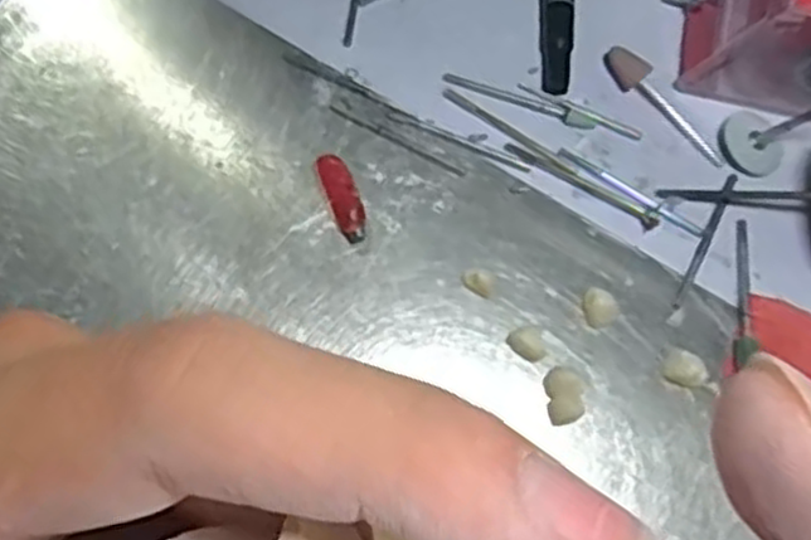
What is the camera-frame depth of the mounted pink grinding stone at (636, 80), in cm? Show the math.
Edge pixels: (604, 64), (723, 161)
Actual span across the view: about 4.5 cm
Apparent span = sqrt((723 - 604)^2 + (161 - 64)^2) = 154 px
Focal length: about 890 px
Depth = focal length * actual span / apparent span = 890 * 4.5 / 154 = 26.0 cm
